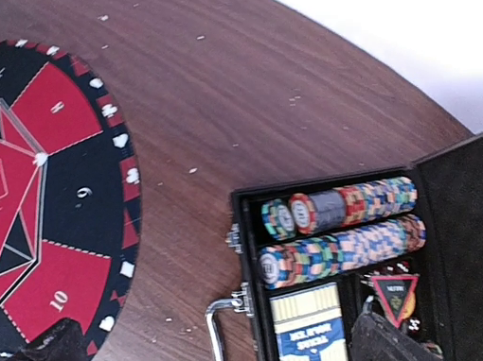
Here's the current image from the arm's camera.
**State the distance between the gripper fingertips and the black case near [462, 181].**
I'd put it at 32.5 cm.

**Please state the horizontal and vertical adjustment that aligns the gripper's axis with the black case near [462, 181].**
The gripper should go 26.5 cm to the right and 3.7 cm down.

